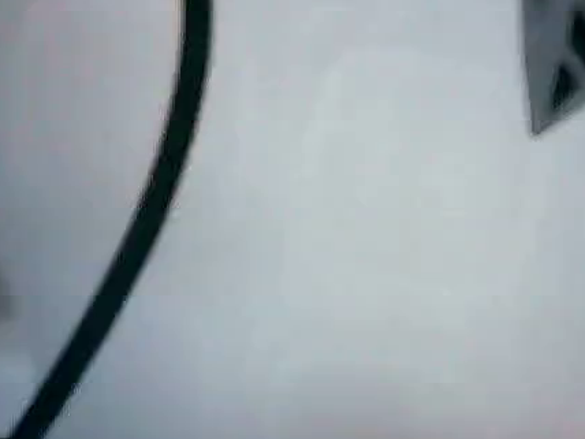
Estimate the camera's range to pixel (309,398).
28.9 centimeters
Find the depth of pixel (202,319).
29.3 centimeters
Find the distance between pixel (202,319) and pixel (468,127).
16.1 centimeters
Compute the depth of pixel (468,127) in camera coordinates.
31.2 centimeters
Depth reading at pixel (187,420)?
28.5 centimeters
